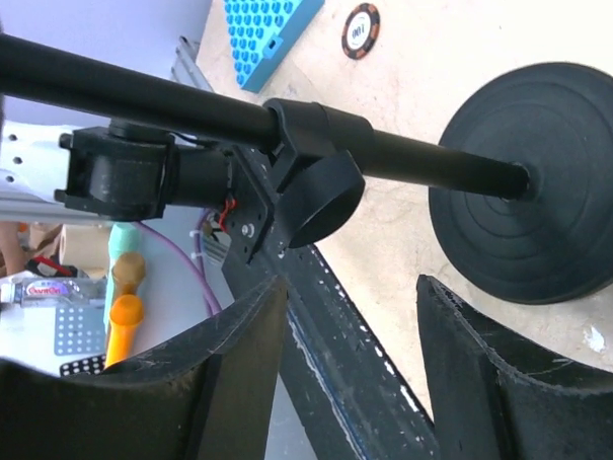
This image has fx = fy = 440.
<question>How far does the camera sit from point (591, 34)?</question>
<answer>18.7 cm</answer>
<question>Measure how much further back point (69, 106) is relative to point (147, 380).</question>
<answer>3.4 cm</answer>
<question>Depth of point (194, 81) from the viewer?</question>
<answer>61.3 cm</answer>
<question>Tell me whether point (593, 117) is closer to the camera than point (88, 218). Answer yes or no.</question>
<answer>yes</answer>
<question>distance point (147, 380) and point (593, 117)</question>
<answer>18.6 cm</answer>
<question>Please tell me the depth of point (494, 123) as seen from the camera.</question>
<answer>20.6 cm</answer>
